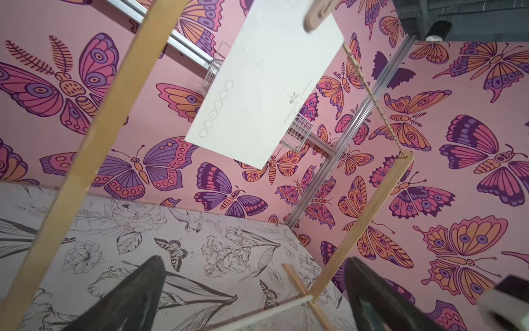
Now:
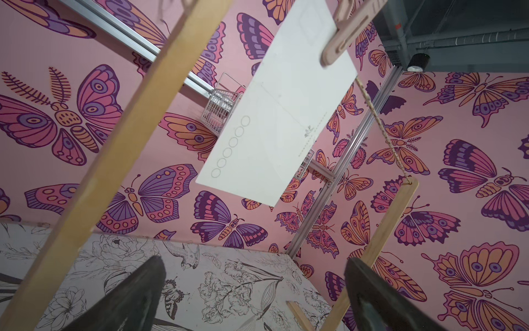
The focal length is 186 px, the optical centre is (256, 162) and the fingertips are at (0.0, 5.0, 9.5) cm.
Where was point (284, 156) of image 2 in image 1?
[269, 120]
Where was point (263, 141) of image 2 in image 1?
[247, 107]
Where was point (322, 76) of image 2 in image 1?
[307, 43]
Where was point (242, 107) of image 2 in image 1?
[225, 71]
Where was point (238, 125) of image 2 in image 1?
[222, 88]
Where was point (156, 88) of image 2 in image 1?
[142, 48]
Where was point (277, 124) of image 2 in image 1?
[260, 91]
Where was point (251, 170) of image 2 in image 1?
[237, 134]
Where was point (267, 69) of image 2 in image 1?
[249, 33]
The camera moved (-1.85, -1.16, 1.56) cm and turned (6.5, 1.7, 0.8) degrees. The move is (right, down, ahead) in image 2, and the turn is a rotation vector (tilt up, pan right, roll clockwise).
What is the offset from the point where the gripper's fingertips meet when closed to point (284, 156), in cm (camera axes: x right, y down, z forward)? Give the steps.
Match in image 1: (269, 120)
Lens distortion: small
Corrected for the turn = (269, 120) rotated by (-6.5, -1.7, -0.8) degrees = (263, 142)
Shift in x = 263 − 284 = -21 px
Pixels from centre = 263 − 256 = 7 px
Depth = (focal length × move right − pixels from centre × move ahead) / shift = (186 × (-1.85) − 7 × 1.56) / (-21) = (-344.1 − 10.92) / (-21) = -355.02 / (-21) = 16.9 cm
Right of the camera = (x − centre x) × depth / focal length = (284 − 256) × 16.9 / 186 = 2.5 cm
Down from the camera = (y − centre y) × depth / focal length = (156 − 162) × 16.9 / 186 = -0.5 cm
From the fingertips = (right, down, depth) − fingertips = (2.5, -0.5, 16.9) − (0.0, 5.0, 9.5) = (2.5, -5.5, 7.4) cm
Is that point where the fingertips would close? no
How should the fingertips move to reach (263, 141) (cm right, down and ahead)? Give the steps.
Match in image 1: (247, 107)
Lens distortion: small
Corrected for the turn = (247, 107) rotated by (-6.5, -1.7, -0.8) degrees = (241, 129)
Shift in x = 241 − 263 = -22 px
Pixels from centre = 241 − 256 = -15 px
Depth = (focal length × move right − pixels from centre × move ahead) / shift = (186 × (-1.85) − (-15) × 1.56) / (-22) = (-344.1 − (-23.4)) / (-22) = -320.7 / (-22) = 14.6 cm
Right of the camera ≈ 0.6 cm
Down from the camera ≈ -1.5 cm
From the fingertips = (right, down, depth) − fingertips = (0.6, -1.5, 14.6) − (0.0, 5.0, 9.5) = (0.6, -6.5, 5.1) cm
Is that point where the fingertips would close? no
